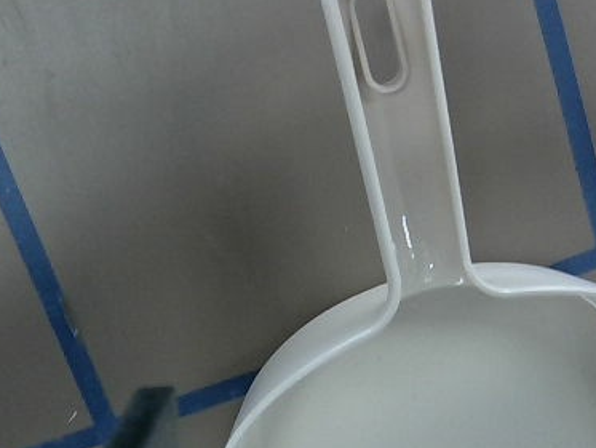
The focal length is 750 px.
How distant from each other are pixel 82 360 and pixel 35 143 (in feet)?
0.31

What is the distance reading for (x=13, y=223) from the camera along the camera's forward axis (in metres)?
0.32

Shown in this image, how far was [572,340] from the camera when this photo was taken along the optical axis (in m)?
0.34

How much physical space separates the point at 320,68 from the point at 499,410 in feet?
0.58

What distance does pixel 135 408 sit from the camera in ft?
0.44

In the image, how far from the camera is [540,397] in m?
0.34

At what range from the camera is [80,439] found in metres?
0.34

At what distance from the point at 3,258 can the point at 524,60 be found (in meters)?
0.23

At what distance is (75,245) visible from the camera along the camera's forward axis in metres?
0.32

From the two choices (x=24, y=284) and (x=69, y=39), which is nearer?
(x=69, y=39)

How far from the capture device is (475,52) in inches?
12.19

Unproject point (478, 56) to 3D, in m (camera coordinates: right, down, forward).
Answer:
(0.076, -0.071, 0.310)

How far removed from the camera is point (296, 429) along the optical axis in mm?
341

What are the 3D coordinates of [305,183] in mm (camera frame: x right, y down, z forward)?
(4, -17, 319)

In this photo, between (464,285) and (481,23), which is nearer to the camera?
(481,23)

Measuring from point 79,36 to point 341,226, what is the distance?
13.2 centimetres

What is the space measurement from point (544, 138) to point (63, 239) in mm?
210

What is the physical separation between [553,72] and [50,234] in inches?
8.81

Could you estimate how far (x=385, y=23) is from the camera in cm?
30.6

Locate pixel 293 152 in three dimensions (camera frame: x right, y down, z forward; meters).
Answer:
(-0.002, -0.030, 0.316)
